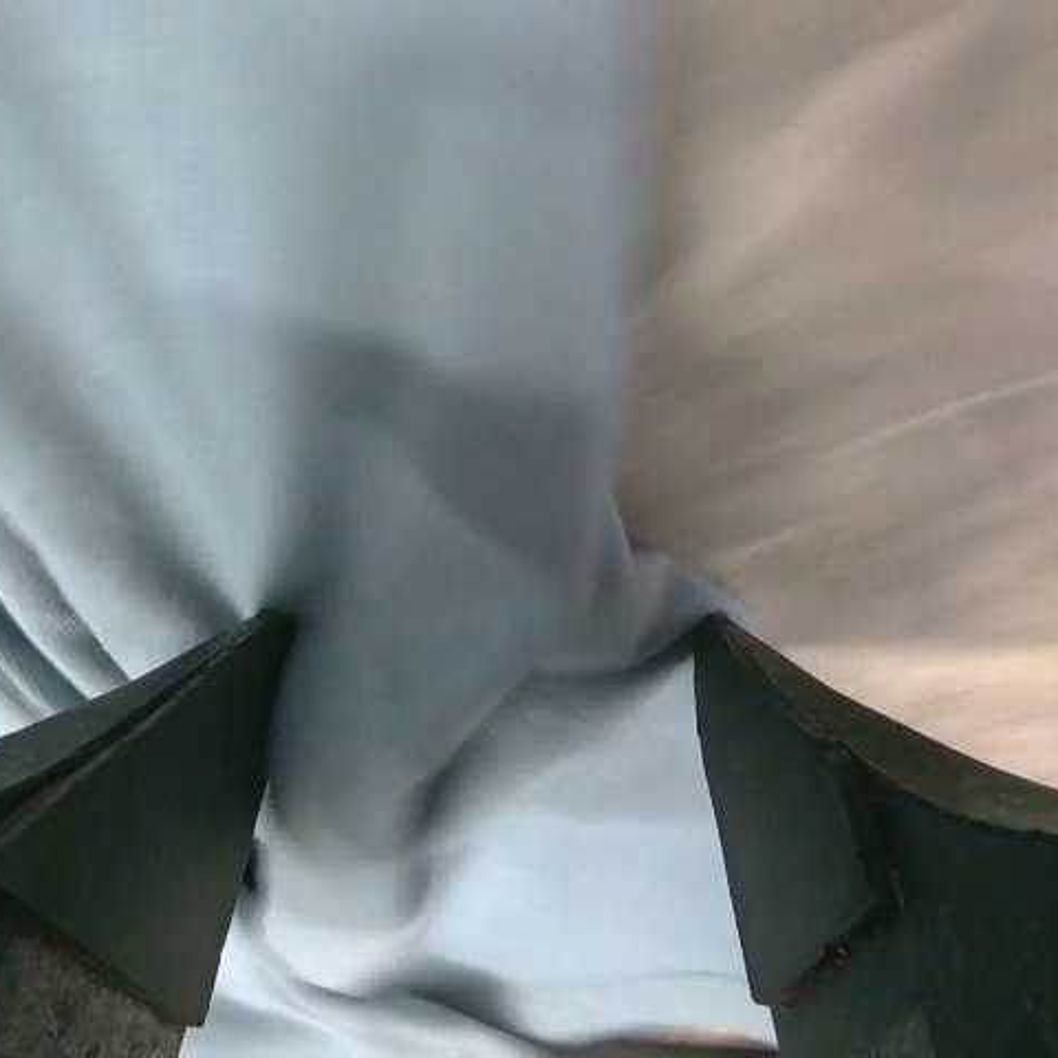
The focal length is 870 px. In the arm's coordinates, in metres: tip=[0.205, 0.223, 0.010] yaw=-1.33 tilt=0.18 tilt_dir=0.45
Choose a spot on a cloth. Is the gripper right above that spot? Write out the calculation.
Cloth: pixel (212, 309)
Going straight down, the gripper lands at: (484, 632)
Offset right in the picture ≈ -0.034 m
Offset up in the picture ≈ 0.059 m
Picture right, in the arm's axes = (cos(yaw), sin(yaw)) = (cos(-1.33), sin(-1.33)) = (0.238, -0.971)
Picture up, in the arm's axes = (-sin(yaw), cos(yaw)) = (0.971, 0.238)
Move = offset right × picture right + offset up × picture up = -0.034 × (0.238, -0.971) + 0.059 × (0.971, 0.238) = (0.049, 0.047) m
New position = tip + move = (0.205, 0.223) + (0.049, 0.047) = (0.254, 0.270) m
Length of the move = √(0.049² + 0.047²) = 0.068 m
Lined up (within 0.02 m)? 0.068 ≥ 0.02, so no
